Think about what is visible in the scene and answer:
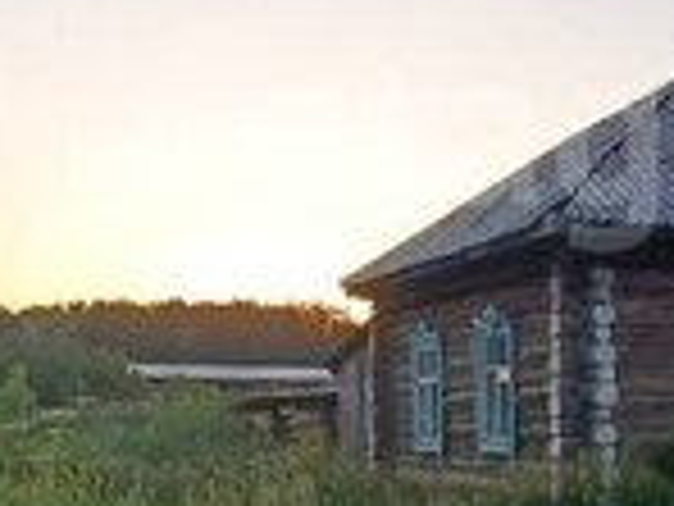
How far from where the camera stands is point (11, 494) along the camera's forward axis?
11578 millimetres

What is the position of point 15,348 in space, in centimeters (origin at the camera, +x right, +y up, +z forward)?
(-1274, -386, 6428)

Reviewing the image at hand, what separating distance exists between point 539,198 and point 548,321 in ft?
5.69

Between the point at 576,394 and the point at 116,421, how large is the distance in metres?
17.7

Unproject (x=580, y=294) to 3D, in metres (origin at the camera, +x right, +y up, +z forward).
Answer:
(2.53, -0.42, 15.87)

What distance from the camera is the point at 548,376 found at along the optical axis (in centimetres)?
1621

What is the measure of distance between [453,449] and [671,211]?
15.8 ft

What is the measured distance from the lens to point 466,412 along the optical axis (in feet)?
61.9

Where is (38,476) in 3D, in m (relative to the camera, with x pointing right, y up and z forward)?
(-2.81, -2.14, 15.23)

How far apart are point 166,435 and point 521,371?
9.34 metres

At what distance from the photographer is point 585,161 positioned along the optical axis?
18.3 m

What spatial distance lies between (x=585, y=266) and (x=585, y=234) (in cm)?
47

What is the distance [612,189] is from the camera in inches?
655

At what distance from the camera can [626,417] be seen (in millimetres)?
15866

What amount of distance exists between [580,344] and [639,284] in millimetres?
895

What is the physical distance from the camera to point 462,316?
19230 millimetres

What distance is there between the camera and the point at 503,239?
16468 millimetres

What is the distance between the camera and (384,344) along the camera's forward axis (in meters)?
22.4
